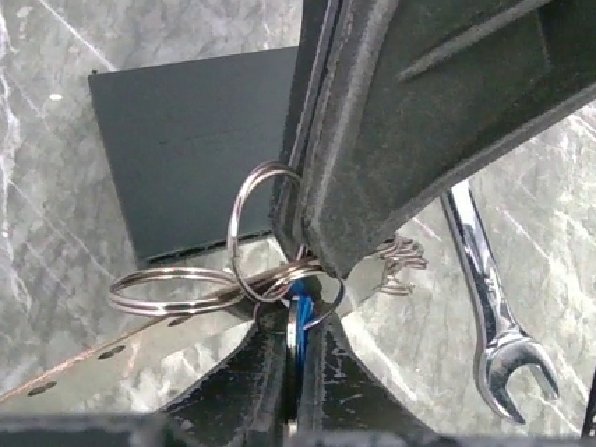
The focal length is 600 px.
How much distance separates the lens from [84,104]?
332 millimetres

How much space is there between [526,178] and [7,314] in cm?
31.1

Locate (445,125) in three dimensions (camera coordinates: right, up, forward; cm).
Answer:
(2.8, 1.9, 11.5)

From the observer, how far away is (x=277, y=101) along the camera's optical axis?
33.1 cm

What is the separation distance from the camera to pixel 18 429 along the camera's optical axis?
0.04 m

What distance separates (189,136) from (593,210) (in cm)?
26.7

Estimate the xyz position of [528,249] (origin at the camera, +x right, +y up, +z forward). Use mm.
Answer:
(144, -16, 369)

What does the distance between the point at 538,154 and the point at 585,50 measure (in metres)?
0.29

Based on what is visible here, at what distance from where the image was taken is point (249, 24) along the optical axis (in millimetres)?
374

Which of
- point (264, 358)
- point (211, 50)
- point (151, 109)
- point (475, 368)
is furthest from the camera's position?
point (211, 50)

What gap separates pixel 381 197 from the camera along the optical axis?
0.354ft

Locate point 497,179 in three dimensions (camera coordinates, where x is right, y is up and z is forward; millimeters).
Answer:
(128, 28, 380)

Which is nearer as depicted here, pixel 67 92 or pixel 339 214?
pixel 339 214

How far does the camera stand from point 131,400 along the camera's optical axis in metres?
0.29

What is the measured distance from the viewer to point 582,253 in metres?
0.38

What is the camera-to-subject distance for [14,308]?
0.952 feet

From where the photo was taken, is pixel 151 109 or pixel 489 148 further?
pixel 151 109

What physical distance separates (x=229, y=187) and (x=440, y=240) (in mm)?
132

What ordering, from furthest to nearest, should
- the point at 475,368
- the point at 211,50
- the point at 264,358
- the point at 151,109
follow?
the point at 211,50 → the point at 475,368 → the point at 151,109 → the point at 264,358

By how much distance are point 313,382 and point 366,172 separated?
0.04 m

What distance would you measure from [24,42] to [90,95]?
0.06m

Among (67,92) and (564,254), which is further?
(564,254)

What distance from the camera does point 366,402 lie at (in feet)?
0.27
